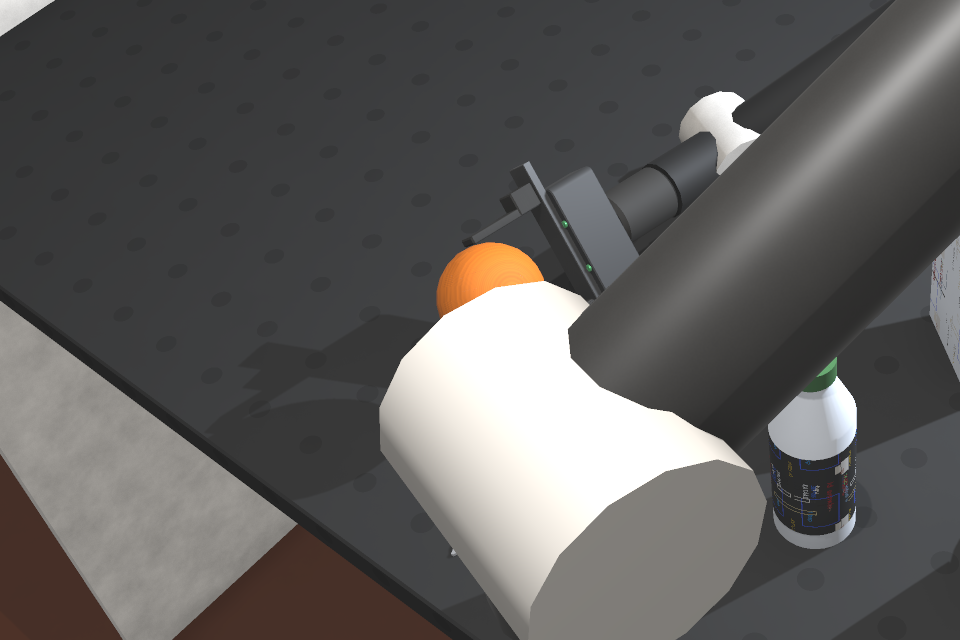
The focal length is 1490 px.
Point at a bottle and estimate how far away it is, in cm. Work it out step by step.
Position in the image: (815, 464)
Endpoints: (769, 452), (855, 452)
Span in the image = 855 − 769 = 86 px
Physical span ≈ 5.0 cm
Distance = focal length × physical span / span in the image = 1490 × 5.0 / 86 = 86.6 cm
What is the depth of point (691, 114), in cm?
108.6
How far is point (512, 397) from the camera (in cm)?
52.2
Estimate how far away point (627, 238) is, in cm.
102.4
